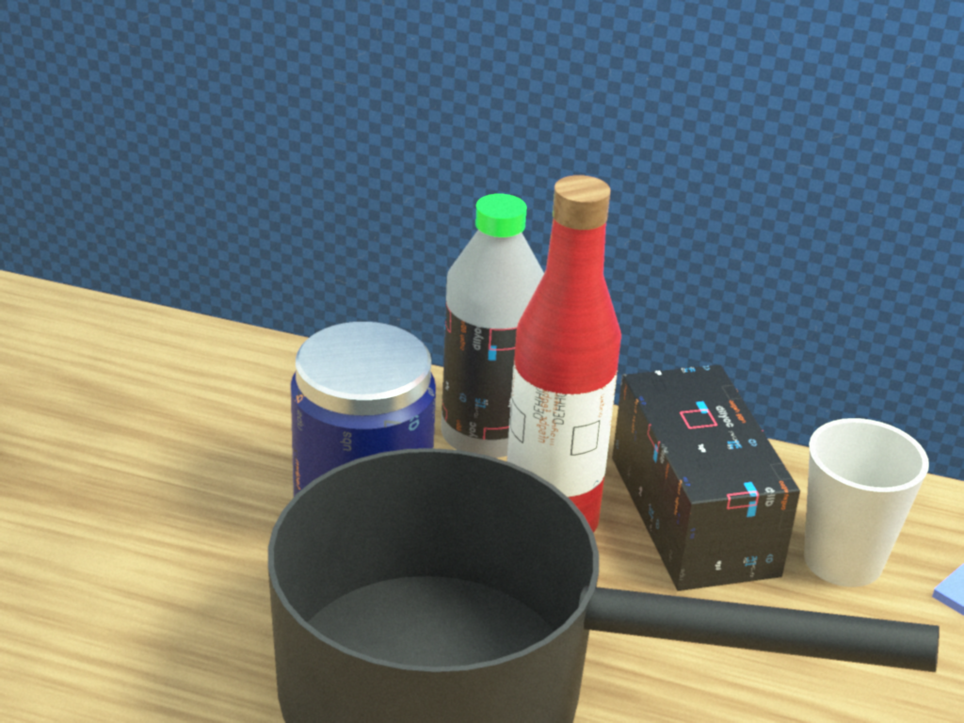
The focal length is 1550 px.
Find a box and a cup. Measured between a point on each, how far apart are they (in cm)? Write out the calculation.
Box: pixel (703, 477), depth ~ 90.0 cm
Cup: pixel (853, 512), depth ~ 89.0 cm
Difference in the image plane ~ 8.7 cm
Depth difference = 90.0 - 89.0 = 1.0 cm
Total distance = sqrt(difference in the image plane**2 + depth difference**2) = sqrt(8.7**2 + 1.0**2) = 8.8 cm
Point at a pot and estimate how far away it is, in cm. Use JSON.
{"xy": [486, 595], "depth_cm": 90.4}
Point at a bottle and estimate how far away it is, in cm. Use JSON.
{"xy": [486, 327], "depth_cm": 95.9}
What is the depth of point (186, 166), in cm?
149.8
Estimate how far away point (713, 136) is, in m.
1.317
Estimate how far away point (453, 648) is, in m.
0.868
